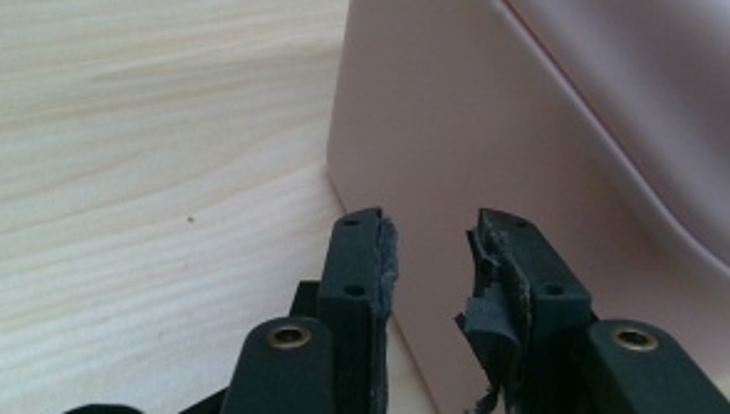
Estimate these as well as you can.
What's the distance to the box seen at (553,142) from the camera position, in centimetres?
9.3 centimetres.
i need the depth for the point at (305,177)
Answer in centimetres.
23.3 centimetres.
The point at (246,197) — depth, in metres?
0.221 metres.
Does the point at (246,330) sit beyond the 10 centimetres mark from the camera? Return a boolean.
True
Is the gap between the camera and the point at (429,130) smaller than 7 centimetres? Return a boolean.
False
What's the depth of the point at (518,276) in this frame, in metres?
0.082 metres.
